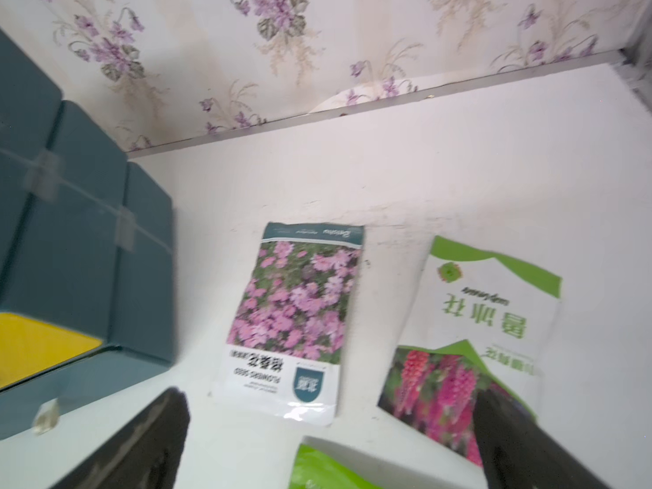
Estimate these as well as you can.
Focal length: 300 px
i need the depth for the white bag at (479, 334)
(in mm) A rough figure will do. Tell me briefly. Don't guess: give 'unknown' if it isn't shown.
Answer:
Approximately 237 mm.
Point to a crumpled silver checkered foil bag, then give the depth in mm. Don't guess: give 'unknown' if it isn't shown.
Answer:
unknown
